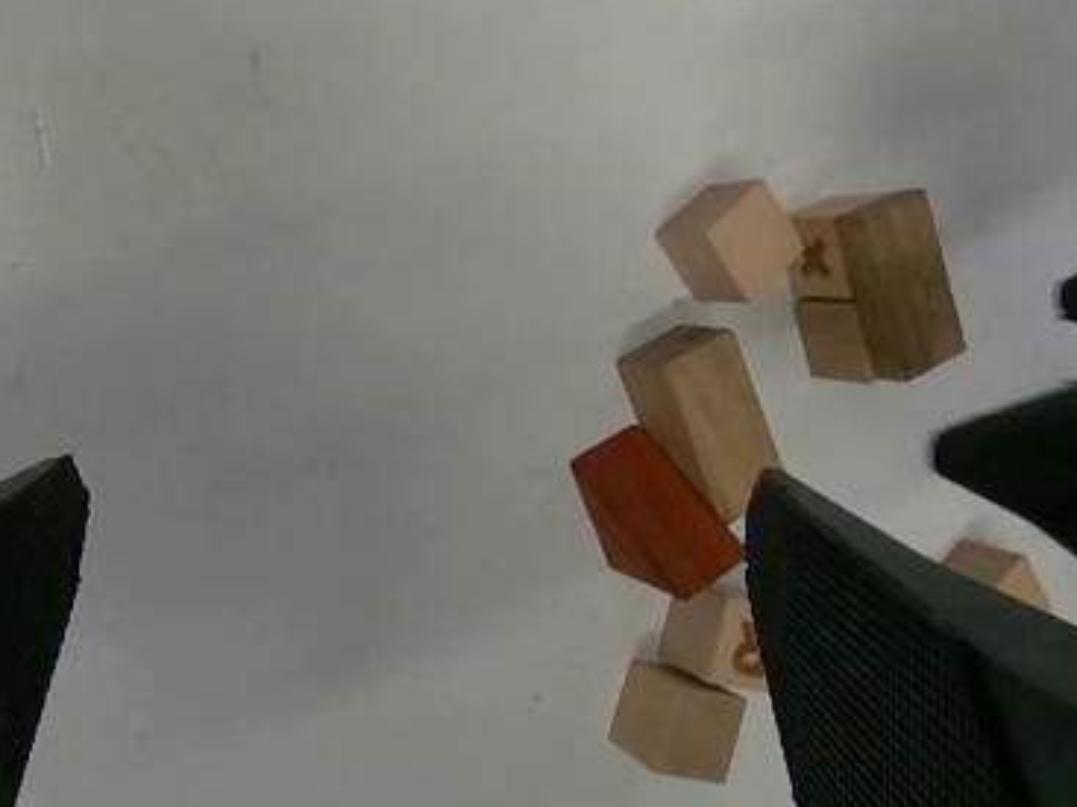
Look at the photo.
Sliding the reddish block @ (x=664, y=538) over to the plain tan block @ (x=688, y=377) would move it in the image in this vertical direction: up.
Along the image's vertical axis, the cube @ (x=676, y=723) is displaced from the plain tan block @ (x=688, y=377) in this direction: down.
